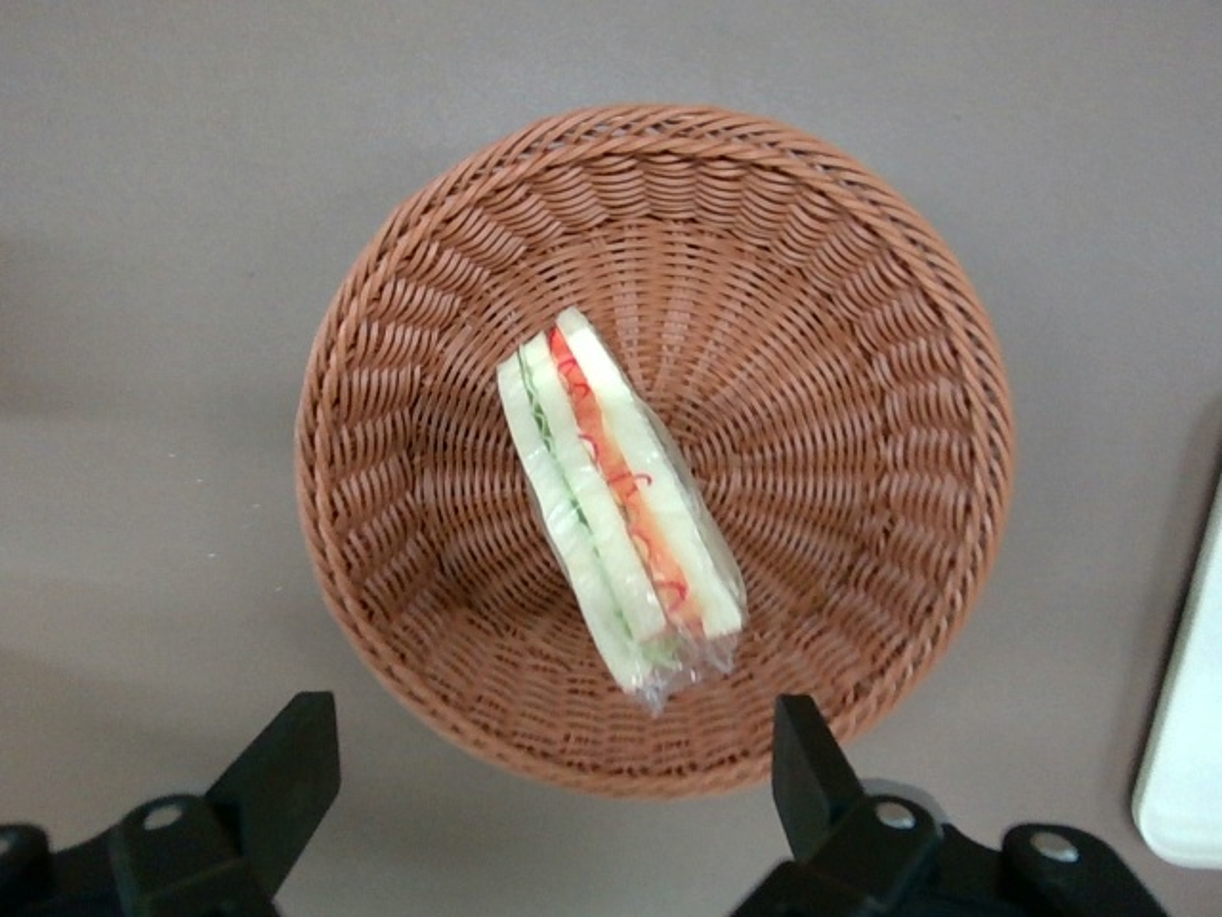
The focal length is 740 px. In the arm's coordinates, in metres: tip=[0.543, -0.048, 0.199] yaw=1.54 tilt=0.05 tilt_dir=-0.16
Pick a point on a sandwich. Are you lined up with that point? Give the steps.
Sandwich: at (615, 493)
Spot straight below the gripper: (581, 561)
Error right in the picture ≈ 0.012 m
Error up in the picture ≈ 0.021 m
Picture right, in the arm's axes = (cos(yaw), sin(yaw)) = (cos(1.54), sin(1.54)) = (0.031, 1.000)
Picture up, in the arm's axes = (-sin(yaw), cos(yaw)) = (-1.000, 0.031)
Move = error right × picture right + error up × picture up = 0.012 × (0.031, 1.000) + 0.021 × (-1.000, 0.031) = (-0.021, 0.013) m
Target = tip + move = (0.543, -0.048) + (-0.021, 0.013) = (0.522, -0.035) m
Distance to move = √((-0.021)² + 0.013²) = 0.025 m
Lined up (within 0.02 m)? 0.025 ≥ 0.02, so no
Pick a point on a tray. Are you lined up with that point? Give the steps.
Tray: at (1188, 746)
Spot straight below the gripper: (581, 561)
Error right in the picture ≈ 0.314 m
Error up in the picture ≈ -0.144 m
Picture right, in the arm's axes = (cos(yaw), sin(yaw)) = (cos(1.54), sin(1.54)) = (0.031, 1.000)
Picture up, in the arm's axes = (-sin(yaw), cos(yaw)) = (-1.000, 0.031)
Move = error right × picture right + error up × picture up = 0.314 × (0.031, 1.000) + (-0.144) × (-1.000, 0.031) = (0.154, 0.310) m
Target = tip + move = (0.543, -0.048) + (0.154, 0.310) = (0.697, 0.262) m
Distance to move = √(0.154² + 0.310²) = 0.346 m
Lined up (within 0.02 m)? 0.346 ≥ 0.02, so no
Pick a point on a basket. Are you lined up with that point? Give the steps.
Basket: at (860, 363)
Spot straight below the gripper: (581, 561)
Error right in the picture ≈ 0.123 m
Error up in the picture ≈ 0.060 m
Picture right, in the arm's axes = (cos(yaw), sin(yaw)) = (cos(1.54), sin(1.54)) = (0.031, 1.000)
Picture up, in the arm's axes = (-sin(yaw), cos(yaw)) = (-1.000, 0.031)
Move = error right × picture right + error up × picture up = 0.123 × (0.031, 1.000) + 0.060 × (-1.000, 0.031) = (-0.056, 0.125) m
Target = tip + move = (0.543, -0.048) + (-0.056, 0.125) = (0.487, 0.077) m
Distance to move = √((-0.056)² + 0.125²) = 0.137 m
Lined up (within 0.02 m)? 0.137 ≥ 0.02, so no
